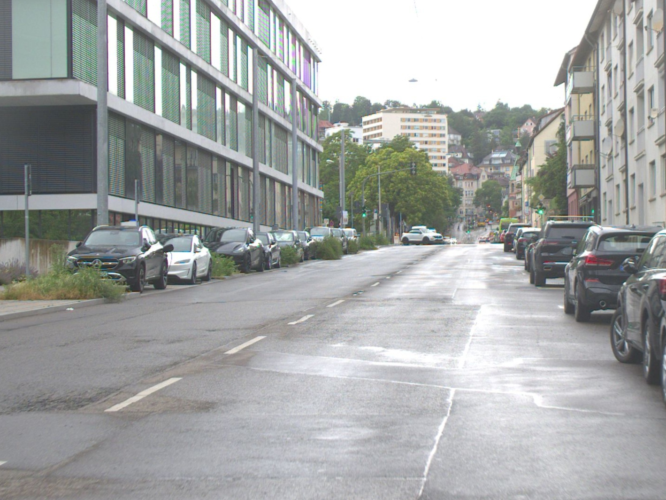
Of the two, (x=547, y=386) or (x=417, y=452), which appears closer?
(x=417, y=452)

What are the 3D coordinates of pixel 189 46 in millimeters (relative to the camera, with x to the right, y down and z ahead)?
(-6126, -8628, 68987)

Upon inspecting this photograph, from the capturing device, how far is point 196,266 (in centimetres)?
4563

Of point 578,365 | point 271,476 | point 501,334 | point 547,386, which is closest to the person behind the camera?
point 271,476

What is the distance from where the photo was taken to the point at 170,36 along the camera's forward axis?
213 feet

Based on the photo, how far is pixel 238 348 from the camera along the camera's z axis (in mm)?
20115

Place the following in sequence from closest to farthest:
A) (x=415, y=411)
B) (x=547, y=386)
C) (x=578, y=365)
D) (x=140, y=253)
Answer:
(x=415, y=411), (x=547, y=386), (x=578, y=365), (x=140, y=253)

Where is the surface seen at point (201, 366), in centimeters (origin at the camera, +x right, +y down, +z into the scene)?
(-147, 129, 1796)

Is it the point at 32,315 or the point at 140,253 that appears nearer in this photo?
the point at 32,315

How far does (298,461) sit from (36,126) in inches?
1849

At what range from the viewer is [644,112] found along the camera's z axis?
6841cm

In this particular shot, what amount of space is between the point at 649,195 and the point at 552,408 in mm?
55743

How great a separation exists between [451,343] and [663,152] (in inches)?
1617

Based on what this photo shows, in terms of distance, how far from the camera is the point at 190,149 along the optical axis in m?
70.2

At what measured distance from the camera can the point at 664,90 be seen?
198 feet

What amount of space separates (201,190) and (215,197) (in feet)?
13.6

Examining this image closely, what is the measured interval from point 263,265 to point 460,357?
37.4 meters

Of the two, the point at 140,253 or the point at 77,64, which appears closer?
the point at 140,253

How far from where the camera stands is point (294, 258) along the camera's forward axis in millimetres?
67001

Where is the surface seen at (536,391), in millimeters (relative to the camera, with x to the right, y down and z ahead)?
(1925, 1329, 15161)

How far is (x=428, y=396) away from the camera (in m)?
14.8

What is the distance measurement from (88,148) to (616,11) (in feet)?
110

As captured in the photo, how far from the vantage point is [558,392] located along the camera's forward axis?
15.4 metres
